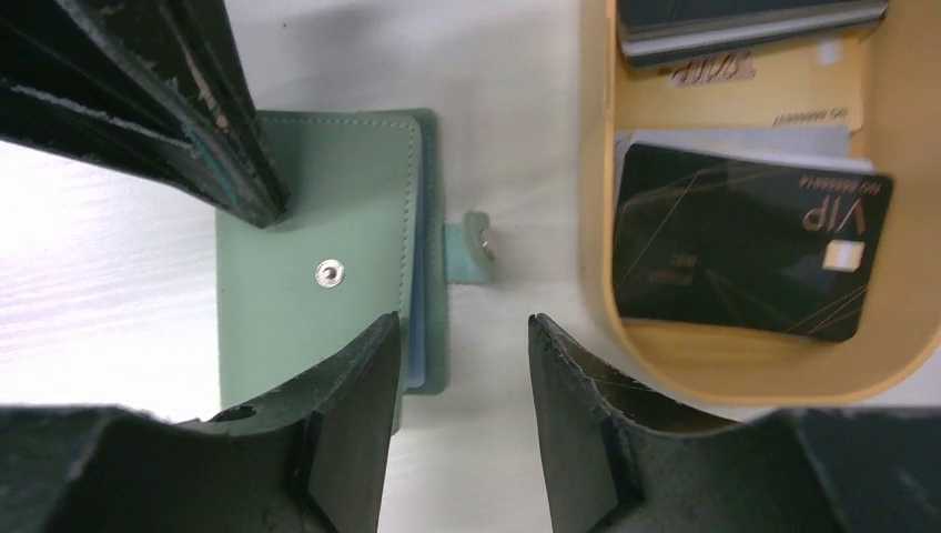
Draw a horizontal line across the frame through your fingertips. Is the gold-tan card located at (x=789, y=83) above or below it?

above

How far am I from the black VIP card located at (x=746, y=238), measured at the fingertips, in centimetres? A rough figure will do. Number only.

9

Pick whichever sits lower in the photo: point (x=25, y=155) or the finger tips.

the finger tips

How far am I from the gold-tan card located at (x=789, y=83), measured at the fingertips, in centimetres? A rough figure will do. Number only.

14

